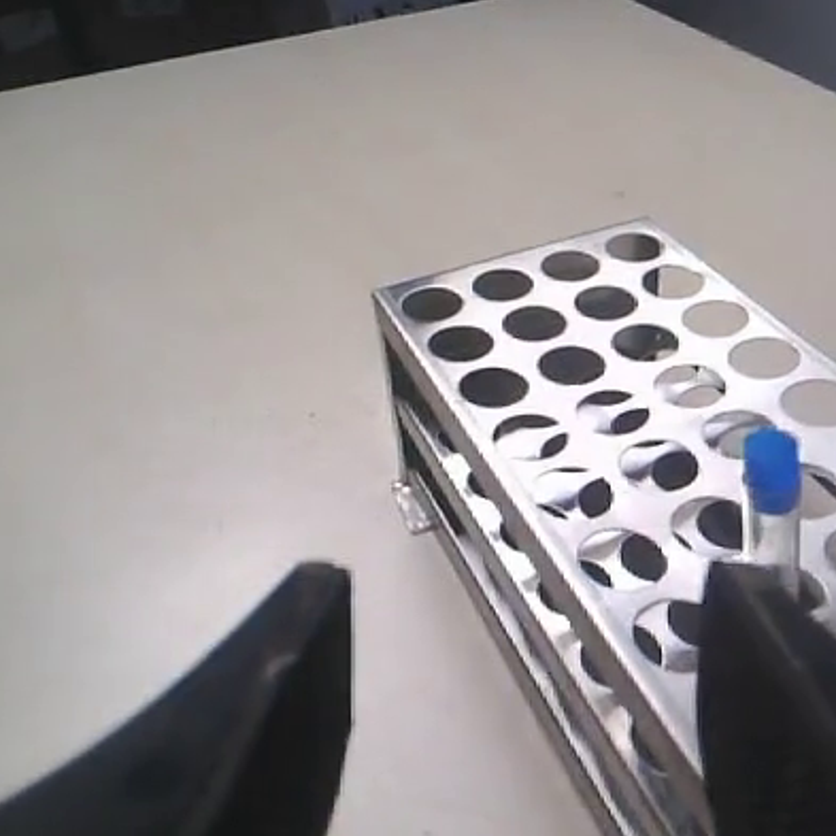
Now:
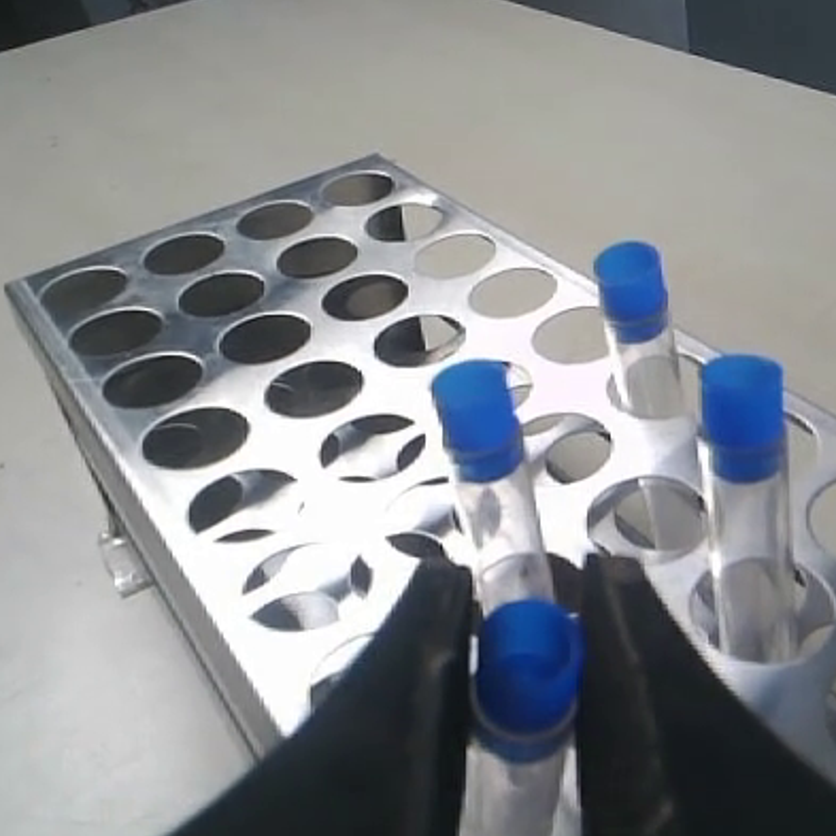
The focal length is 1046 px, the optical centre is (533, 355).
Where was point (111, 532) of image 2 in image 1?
[402, 482]
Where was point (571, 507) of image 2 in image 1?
[814, 537]
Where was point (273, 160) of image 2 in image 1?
[518, 178]
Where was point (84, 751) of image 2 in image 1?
[388, 647]
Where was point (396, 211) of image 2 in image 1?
[666, 271]
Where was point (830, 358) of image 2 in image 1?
out of view
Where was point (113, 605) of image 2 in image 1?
[404, 539]
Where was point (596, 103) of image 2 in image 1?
[809, 161]
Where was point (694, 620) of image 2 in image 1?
out of view
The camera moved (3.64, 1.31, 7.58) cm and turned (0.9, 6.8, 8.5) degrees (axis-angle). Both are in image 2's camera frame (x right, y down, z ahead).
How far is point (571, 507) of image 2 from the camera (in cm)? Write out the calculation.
Same point in image 1: (814, 537)
Lens distortion: small
Without the rotation = (814, 537) rotated by (-0.9, -6.8, -8.5) degrees = (710, 516)
Parallax in x = 710 - 571 = 139 px
Pixels from centre = 710 - 533 = 177 px
Depth = (focal length * move right - pixels from centre * move ahead) / parallax = (1046 * 3.64 - 177 * 7.58) / 139 = (3807.44 - 1341.66) / 139 = 2465.78 / 139 = 17.7 cm
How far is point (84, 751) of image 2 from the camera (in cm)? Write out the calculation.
Same point in image 1: (388, 647)
Lens distortion: small
Without the rotation = (388, 647) rotated by (-0.9, -6.8, -8.5) degrees = (306, 699)
Parallax in x = 306 - 84 = 222 px
Pixels from centre = 306 - 533 = -227 px
Depth = (focal length * move right - pixels from centre * move ahead) / parallax = (1046 * 3.64 - (-227) * 7.58) / 222 = (3807.44 - (-1720.66)) / 222 = 5528.1 / 222 = 24.9 cm
